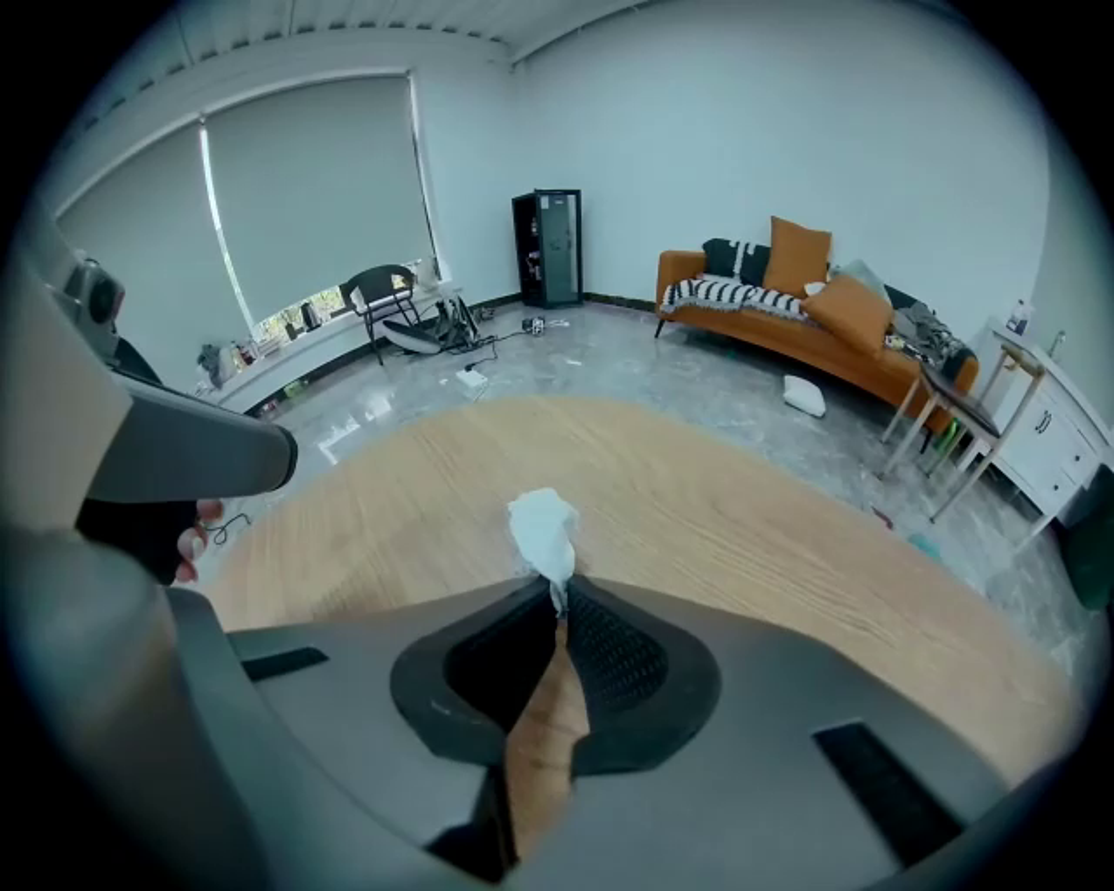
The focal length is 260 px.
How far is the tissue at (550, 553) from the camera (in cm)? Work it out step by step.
True size ≈ 2.4 cm
Opposite edges: (519, 553), (575, 553)
Size in the image = 575 − 519 = 56 px
Depth = focal length × true size ÷ size in the image = 260 × 2.4 ÷ 56 = 11.1 cm
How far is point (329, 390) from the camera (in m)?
1.44
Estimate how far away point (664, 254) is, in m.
1.18
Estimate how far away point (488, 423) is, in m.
0.21
